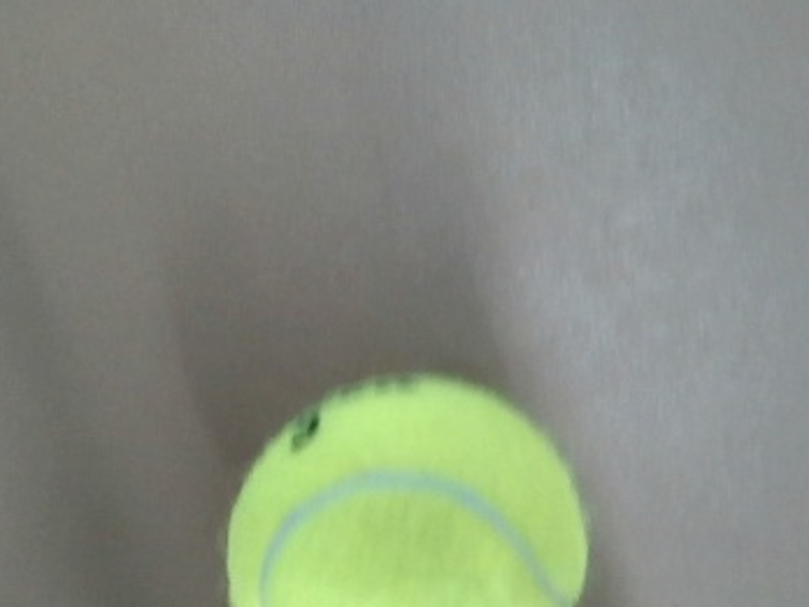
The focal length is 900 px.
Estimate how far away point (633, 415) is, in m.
0.205
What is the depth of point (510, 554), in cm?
15.4
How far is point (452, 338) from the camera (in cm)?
20.5
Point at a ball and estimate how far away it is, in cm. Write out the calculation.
Pixel: (407, 552)
Opposite edges: (226, 559), (586, 559)
Span in pixels = 586 − 226 = 360 px
Physical span ≈ 6.6 cm
Depth = focal length × physical span / span in pixels = 900 × 6.6 / 360 = 16.5 cm
